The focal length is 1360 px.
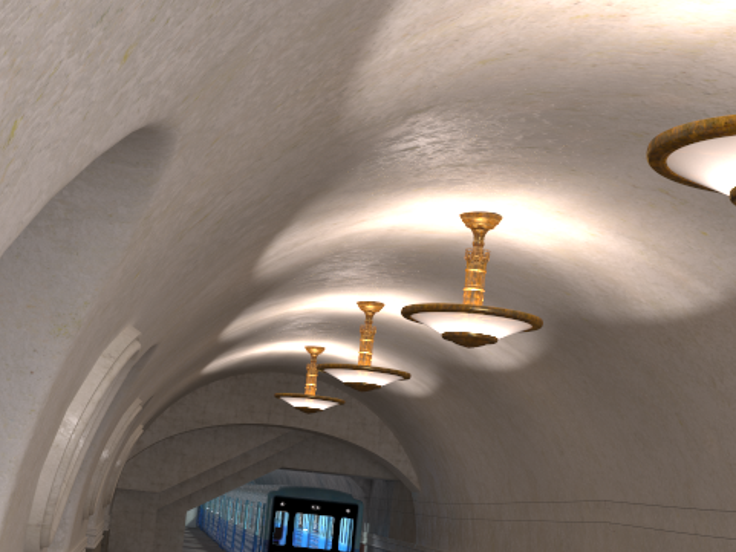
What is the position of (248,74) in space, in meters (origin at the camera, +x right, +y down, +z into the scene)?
(-0.35, -0.59, 4.00)

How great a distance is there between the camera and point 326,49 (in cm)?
452

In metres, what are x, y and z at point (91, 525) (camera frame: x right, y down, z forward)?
(-3.45, 3.10, 16.61)

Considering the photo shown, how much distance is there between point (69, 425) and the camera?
6.10m

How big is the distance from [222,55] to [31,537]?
3485mm

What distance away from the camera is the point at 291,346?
1919 cm

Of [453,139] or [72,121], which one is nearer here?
[72,121]

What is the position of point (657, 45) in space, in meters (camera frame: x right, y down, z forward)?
(1.26, -1.00, 6.08)

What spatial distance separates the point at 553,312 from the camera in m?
12.2

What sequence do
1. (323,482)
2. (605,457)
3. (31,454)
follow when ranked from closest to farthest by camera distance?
(31,454) < (605,457) < (323,482)

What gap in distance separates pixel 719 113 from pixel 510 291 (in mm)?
5417

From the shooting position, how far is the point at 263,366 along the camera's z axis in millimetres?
22400

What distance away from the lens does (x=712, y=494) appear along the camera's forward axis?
1168cm

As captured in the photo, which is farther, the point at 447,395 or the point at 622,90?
the point at 447,395

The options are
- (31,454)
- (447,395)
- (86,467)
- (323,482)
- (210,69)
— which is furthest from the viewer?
(323,482)

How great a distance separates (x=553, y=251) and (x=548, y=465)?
6.09 meters

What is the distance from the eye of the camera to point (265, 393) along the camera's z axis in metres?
23.7

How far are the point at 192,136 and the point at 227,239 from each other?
326 centimetres

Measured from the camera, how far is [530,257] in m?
10.9

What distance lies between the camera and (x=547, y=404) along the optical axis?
14876 mm

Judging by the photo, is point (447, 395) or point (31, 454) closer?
point (31, 454)

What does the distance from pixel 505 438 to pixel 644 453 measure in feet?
14.7

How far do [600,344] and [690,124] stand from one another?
7.55 m
